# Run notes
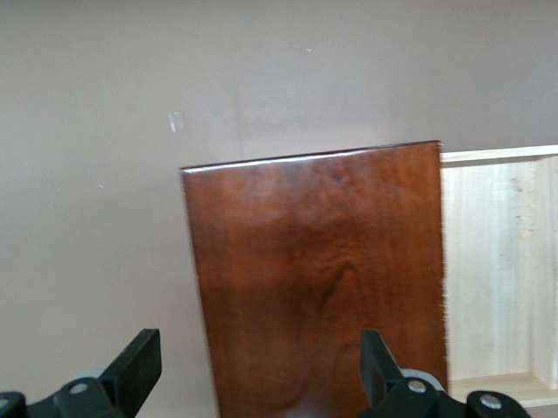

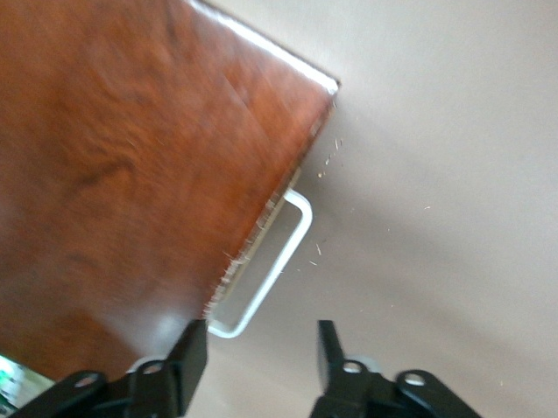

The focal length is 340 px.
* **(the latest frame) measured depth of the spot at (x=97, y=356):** 0.293 m
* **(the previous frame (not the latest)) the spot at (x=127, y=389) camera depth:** 0.120 m
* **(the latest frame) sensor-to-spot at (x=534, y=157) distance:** 0.396 m
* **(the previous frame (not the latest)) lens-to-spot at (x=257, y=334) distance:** 0.358 m
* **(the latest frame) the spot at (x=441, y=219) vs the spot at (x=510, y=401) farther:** The spot at (x=510, y=401)
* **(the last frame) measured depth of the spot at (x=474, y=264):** 0.443 m
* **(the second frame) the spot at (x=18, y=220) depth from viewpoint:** 0.260 m
